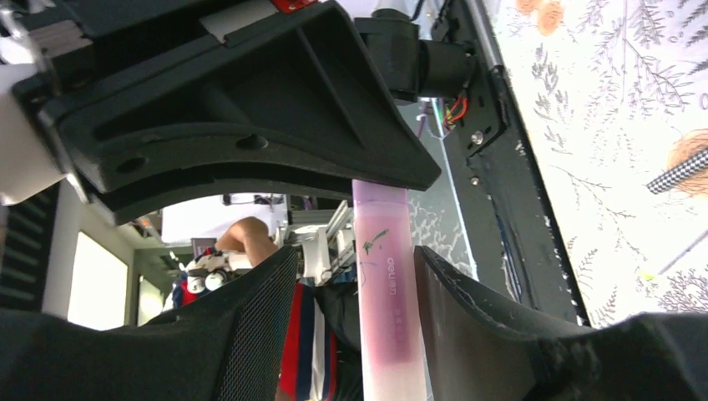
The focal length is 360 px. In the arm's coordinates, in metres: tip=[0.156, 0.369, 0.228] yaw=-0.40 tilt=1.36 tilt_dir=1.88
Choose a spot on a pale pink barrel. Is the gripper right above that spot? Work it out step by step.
Pale pink barrel: at (386, 291)
Going straight down, the gripper lands at: (705, 228)
Offset right in the picture ≈ 0.017 m, after correcting for the viewing angle (in raw pixels, the point is left of the landing spot)
Offset up in the picture ≈ -0.014 m
Picture right, in the arm's axes = (cos(yaw), sin(yaw)) = (cos(-0.40), sin(-0.40)) = (0.921, -0.389)
Picture up, in the arm's axes = (-sin(yaw), cos(yaw)) = (0.389, 0.921)
Move = offset right × picture right + offset up × picture up = 0.017 × (0.921, -0.389) + (-0.014) × (0.389, 0.921) = (0.010, -0.020) m
Goal = tip + move = (0.156, 0.369) + (0.010, -0.020) = (0.166, 0.349) m
Distance to move = √(0.010² + (-0.020)²) = 0.022 m
Lined up (within 0.02 m)? 0.022 ≥ 0.02, so no
